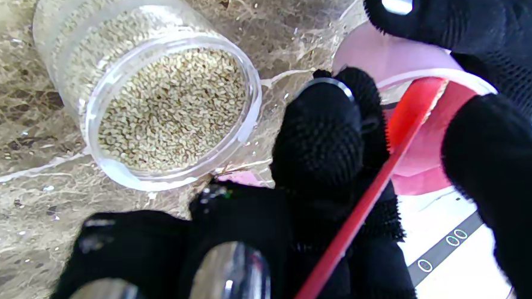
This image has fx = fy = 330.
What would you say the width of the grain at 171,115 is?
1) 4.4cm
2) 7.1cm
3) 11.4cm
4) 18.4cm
2)

